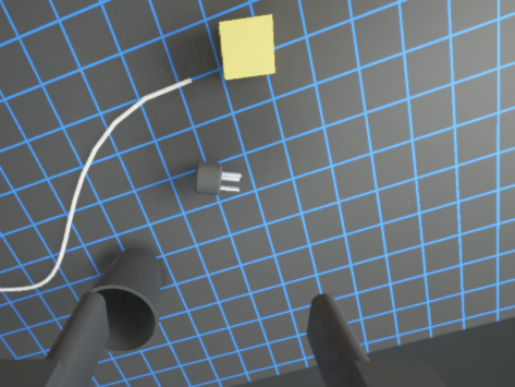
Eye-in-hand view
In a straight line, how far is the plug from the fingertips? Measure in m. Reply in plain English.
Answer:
The plug sits 0.194 m from the gripper's fingertips.
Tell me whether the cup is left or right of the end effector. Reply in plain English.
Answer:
To bring the tool in line with the cup, nudge it left.
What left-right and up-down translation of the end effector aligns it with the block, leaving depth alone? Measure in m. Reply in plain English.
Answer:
Lining the jaws up with the block requires a translation of 0.028 m right and 0.098 m up.
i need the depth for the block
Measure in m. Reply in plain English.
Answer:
The camera sees the block at a depth of 0.264 m.
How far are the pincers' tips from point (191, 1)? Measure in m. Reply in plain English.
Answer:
Right now, point (191, 1) is 0.265 m from the gripper tips.
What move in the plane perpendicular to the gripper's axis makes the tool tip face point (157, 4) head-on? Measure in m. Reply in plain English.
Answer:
The sideways and vertical offset from the gripper's axis to point (157, 4) is 0.040 m left and 0.130 m up.
